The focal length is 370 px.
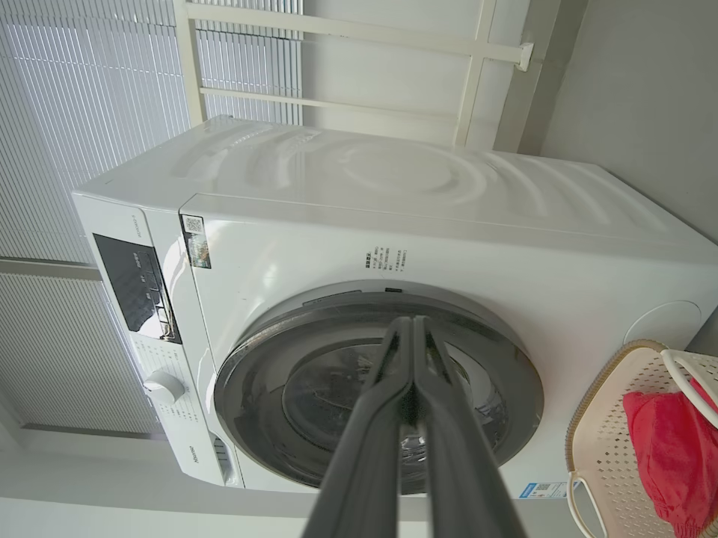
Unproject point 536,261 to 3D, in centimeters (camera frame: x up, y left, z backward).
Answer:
(1.0, -21.6, -42.7)

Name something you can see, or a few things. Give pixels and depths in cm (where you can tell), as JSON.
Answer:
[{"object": "clothes", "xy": [672, 447], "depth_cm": 41.0}, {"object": "dial", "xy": [164, 388], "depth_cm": 61.2}, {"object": "control panel", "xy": [132, 284], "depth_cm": 51.9}, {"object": "cream rail", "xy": [371, 30]}, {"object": "machine", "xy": [446, 224]}]

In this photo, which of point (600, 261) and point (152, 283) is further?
point (152, 283)

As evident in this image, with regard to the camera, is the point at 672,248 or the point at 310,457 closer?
the point at 672,248

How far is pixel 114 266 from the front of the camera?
1.683 ft

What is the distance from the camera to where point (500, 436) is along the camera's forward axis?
514 millimetres

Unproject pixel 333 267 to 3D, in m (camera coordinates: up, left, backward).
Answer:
(0.001, 0.032, -0.459)

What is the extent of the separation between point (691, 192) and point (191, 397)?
906 mm

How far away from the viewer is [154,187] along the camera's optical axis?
1.670ft

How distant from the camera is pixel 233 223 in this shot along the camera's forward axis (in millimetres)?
453

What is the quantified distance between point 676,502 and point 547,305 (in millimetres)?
294

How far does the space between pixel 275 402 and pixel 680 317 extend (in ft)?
1.90

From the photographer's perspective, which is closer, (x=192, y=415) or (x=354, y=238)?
(x=354, y=238)

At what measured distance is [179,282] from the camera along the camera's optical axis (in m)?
0.49

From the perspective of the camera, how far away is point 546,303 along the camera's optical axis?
44.6 centimetres

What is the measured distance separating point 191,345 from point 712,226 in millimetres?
813

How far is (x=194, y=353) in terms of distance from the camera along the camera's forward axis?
1.815 ft

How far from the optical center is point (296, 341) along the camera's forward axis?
0.47 metres
